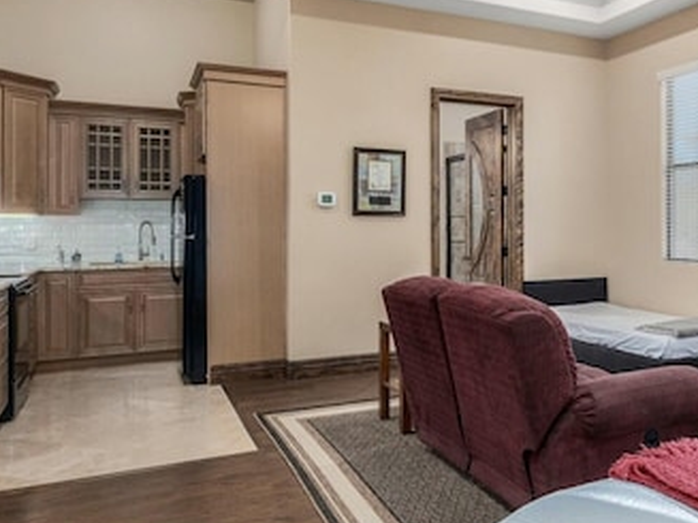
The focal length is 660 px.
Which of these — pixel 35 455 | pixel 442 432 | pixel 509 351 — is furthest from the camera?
pixel 35 455

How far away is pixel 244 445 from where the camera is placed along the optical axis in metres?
4.06

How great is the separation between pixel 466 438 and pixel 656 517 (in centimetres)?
197

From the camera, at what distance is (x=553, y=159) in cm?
634

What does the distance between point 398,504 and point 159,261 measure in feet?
14.8

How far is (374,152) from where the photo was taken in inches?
227

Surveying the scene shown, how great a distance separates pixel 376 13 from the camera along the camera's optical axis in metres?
5.76

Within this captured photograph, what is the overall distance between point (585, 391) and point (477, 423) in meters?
0.65

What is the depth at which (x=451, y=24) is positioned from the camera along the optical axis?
19.6 feet

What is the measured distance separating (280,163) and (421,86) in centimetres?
143

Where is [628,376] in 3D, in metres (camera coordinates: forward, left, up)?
(2.58, -1.15, -0.48)

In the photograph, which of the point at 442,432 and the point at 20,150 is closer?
the point at 442,432

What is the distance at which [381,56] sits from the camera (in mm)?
5785

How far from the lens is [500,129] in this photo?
21.0 feet

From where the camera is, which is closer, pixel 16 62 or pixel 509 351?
pixel 509 351

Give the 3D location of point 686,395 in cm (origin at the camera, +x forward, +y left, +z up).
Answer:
(255, -138, -56)

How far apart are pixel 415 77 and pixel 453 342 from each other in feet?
11.9

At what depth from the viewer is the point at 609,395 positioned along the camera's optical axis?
2.43 metres

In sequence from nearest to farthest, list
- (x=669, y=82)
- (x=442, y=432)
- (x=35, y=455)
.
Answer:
(x=442, y=432)
(x=35, y=455)
(x=669, y=82)

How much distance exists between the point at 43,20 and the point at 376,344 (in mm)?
4289

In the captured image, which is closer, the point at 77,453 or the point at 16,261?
the point at 77,453

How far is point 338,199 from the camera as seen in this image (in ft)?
18.8

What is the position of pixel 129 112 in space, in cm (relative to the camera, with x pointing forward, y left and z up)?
(671, 202, 144)
